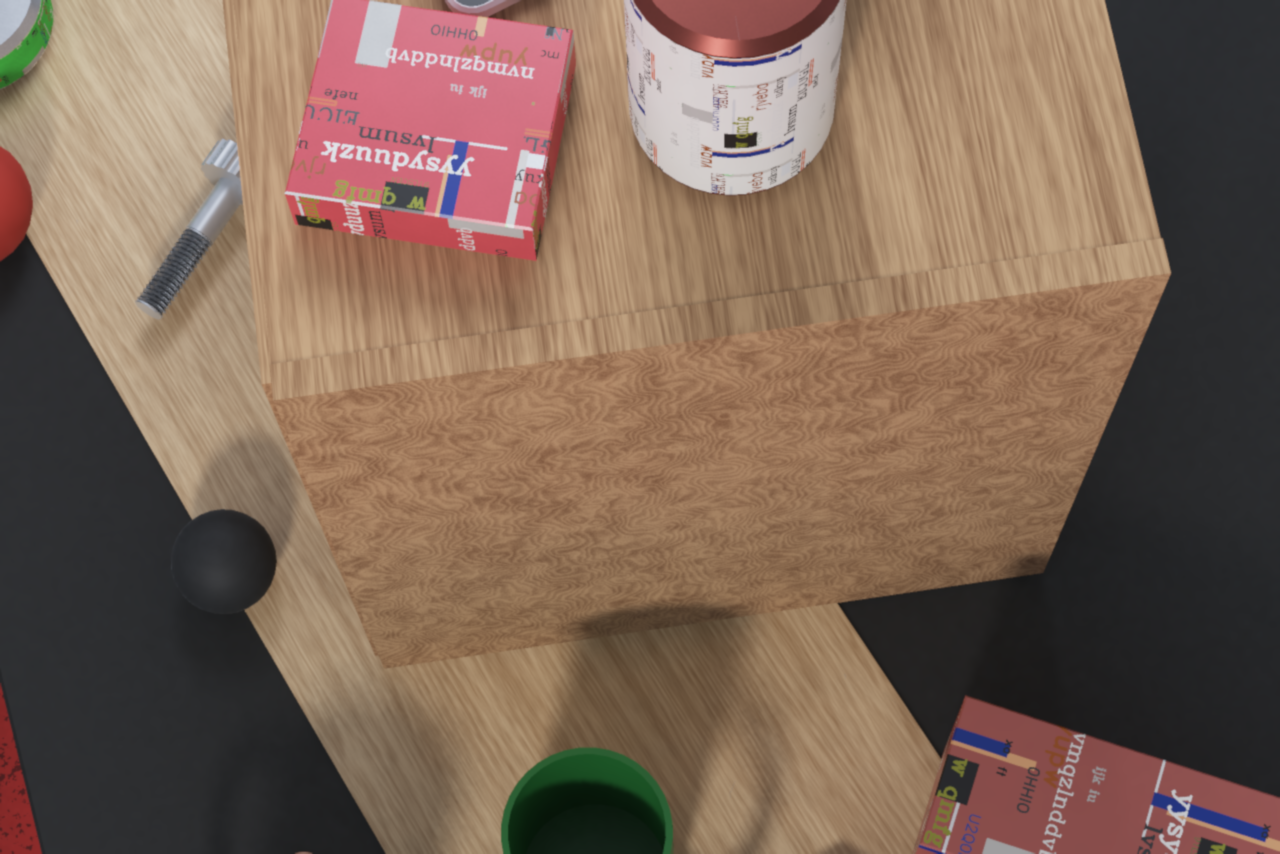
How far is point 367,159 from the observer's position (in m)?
0.913

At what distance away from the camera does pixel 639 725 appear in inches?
48.46

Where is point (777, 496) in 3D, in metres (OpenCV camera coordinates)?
(0.057, 0.029, 1.089)

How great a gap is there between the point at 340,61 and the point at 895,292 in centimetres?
21.2

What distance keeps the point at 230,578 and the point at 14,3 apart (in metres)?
0.335

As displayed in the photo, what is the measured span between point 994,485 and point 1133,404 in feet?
0.637

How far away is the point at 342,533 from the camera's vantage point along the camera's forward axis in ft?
3.453

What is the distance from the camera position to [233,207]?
1305 millimetres

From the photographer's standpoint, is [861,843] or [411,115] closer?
[411,115]

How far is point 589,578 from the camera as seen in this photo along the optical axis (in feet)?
3.795

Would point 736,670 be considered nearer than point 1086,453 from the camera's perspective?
No

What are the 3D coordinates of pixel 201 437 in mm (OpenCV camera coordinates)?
(-215, 5, 1285)

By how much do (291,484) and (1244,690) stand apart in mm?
466

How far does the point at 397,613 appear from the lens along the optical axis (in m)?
1.164

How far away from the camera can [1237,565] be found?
1.255m

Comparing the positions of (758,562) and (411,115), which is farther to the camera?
(758,562)

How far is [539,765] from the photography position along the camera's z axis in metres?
1.119

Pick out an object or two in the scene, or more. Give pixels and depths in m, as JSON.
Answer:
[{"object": "ball", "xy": [223, 561], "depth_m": 1.212}, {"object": "bolt", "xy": [197, 230], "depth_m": 1.295}]
